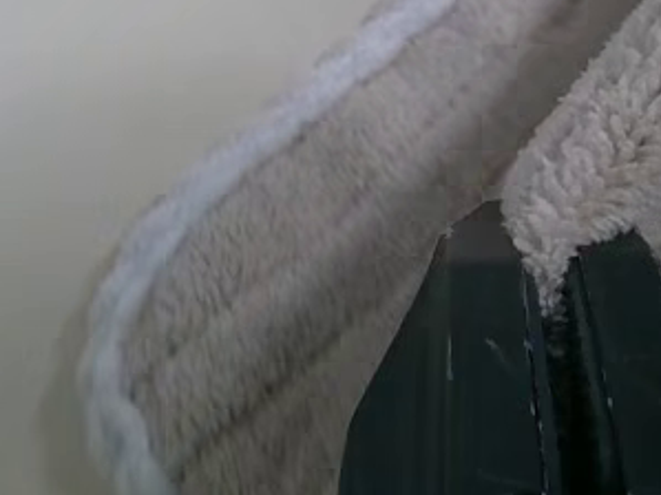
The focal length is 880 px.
Pixel (x=613, y=381) is at a depth of 6.5 cm.
The estimated distance from pixel (x=613, y=381) to pixel (x=142, y=352) is 5.7 cm.
Of the pair pixel (x=642, y=257) and pixel (x=301, y=348), the one farther out is pixel (x=301, y=348).
Seen from the camera, pixel (x=142, y=352) lies at a depth of 10.4 cm.
Pixel (x=394, y=427) lies at roughly 6.5 cm from the camera.
